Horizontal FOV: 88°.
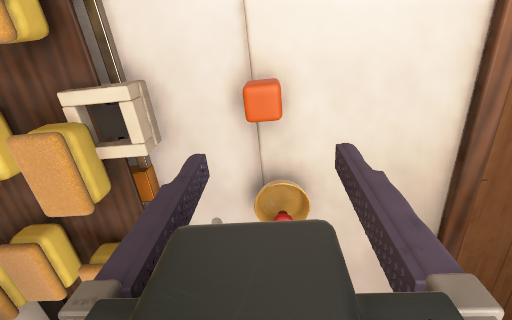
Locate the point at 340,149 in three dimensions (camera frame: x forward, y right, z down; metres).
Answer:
(0.152, 0.049, -0.006)

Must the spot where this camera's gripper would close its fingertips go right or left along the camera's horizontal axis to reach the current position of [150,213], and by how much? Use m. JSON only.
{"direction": "left", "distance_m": 0.054}

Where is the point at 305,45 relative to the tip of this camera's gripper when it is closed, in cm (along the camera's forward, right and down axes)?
(18.3, 5.7, -15.3)

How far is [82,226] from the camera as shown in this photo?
0.480 m

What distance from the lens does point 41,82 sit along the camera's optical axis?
36.8 centimetres

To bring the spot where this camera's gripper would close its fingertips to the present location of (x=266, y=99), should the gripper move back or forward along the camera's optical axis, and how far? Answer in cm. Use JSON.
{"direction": "forward", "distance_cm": 16.7}

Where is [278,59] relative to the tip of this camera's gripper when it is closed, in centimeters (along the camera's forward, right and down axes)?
(19.3, 2.2, -13.8)

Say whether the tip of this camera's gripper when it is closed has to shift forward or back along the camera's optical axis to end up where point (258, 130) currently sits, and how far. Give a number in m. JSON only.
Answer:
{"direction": "forward", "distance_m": 0.241}

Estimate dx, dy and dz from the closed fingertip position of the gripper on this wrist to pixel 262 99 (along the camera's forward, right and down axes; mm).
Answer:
(168, -1, -78)

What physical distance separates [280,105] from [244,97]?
0.048m

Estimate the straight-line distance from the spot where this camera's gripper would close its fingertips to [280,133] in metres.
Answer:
0.245

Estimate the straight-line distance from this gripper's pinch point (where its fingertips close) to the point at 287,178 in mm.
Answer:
279

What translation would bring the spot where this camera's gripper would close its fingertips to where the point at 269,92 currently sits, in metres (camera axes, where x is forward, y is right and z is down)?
(0.163, 0.008, -0.085)

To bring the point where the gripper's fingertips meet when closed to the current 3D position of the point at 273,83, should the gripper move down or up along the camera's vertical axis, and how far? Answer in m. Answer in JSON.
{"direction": "up", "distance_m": 0.097}

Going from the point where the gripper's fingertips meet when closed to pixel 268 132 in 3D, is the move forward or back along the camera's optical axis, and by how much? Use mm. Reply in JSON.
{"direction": "forward", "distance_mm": 240}

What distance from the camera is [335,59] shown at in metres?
0.358

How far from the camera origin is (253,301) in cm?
3.5

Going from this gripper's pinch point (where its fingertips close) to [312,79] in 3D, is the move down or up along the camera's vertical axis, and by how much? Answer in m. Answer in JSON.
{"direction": "up", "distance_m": 0.114}

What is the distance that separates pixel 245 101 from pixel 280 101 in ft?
0.148

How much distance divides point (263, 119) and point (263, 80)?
54mm
